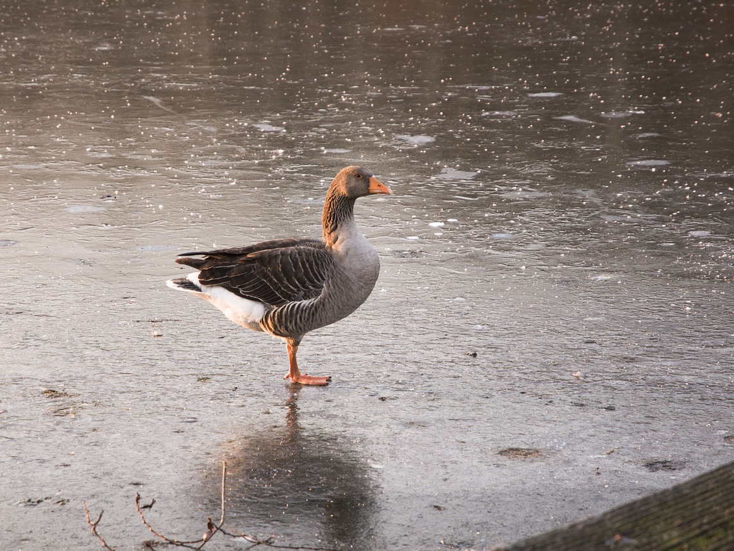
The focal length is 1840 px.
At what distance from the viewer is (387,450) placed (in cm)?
825

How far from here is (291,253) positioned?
9786mm

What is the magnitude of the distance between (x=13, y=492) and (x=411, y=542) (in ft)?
5.62

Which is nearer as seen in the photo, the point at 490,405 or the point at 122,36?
the point at 490,405

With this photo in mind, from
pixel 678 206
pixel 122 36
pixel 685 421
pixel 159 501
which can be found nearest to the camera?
pixel 159 501

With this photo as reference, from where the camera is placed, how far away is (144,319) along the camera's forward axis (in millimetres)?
11285

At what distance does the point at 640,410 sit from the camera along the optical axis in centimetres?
893

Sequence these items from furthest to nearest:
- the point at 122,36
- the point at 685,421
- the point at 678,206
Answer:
the point at 122,36, the point at 678,206, the point at 685,421

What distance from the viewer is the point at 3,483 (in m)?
7.56

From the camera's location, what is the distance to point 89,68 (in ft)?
85.3

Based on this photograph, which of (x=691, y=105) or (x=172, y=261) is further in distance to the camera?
(x=691, y=105)

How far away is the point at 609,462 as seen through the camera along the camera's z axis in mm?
7936

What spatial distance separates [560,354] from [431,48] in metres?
18.7

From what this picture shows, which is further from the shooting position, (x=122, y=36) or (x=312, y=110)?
(x=122, y=36)

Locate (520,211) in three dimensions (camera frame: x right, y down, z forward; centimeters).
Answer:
(128, -53, 1539)

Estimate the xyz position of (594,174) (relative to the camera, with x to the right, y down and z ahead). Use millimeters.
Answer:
(2110, -935, 17083)

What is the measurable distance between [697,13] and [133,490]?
2810cm

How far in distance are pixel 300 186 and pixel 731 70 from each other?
10.3 metres

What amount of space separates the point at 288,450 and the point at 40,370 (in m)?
2.08

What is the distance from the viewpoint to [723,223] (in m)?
14.5

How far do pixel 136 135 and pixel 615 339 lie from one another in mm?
10165

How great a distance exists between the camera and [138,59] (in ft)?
88.8

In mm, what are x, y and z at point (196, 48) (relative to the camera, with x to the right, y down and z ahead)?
(-2659, -3534, 28680)
